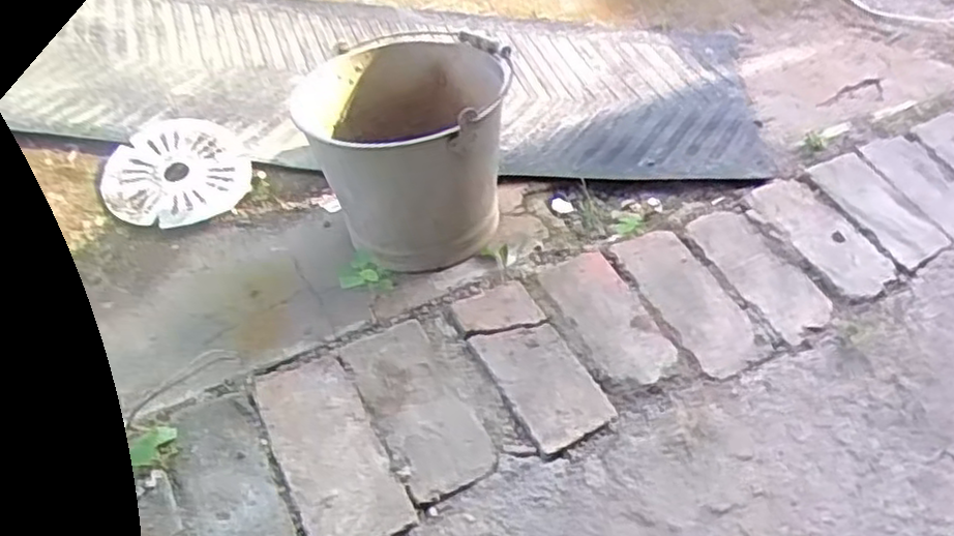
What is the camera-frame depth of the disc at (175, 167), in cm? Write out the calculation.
Edges: (100, 174), (252, 173)
Actual size parallel to the image plane: about 26.0 cm
Apparent size = sqrt((252 - 100)^2 + (174 - 173)^2) = 152 px
Focal length: about 760 px
Depth = focal length * actual size / apparent size = 760 * 26.0 / 152 = 130.0 cm
